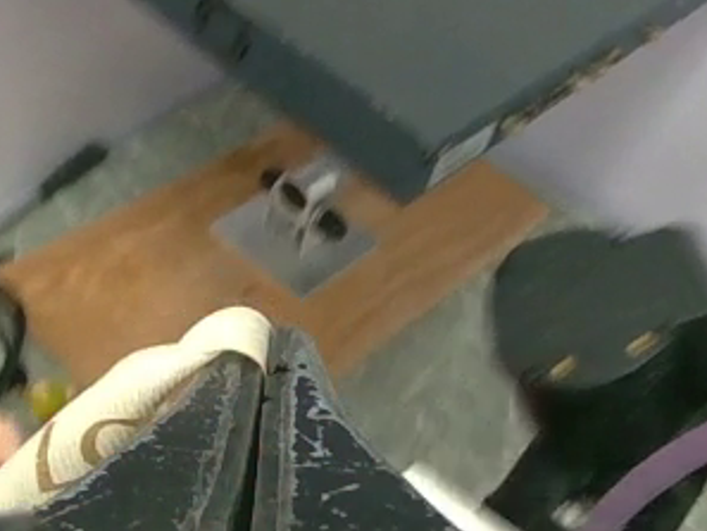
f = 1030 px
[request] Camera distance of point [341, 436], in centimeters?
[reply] 10.0 cm
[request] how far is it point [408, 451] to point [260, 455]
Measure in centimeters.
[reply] 64.2 cm
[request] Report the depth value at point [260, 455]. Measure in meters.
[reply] 0.096 m
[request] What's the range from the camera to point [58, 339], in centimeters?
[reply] 70.6 cm
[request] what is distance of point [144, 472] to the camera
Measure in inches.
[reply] 3.6 in
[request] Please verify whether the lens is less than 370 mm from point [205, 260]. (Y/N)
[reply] N
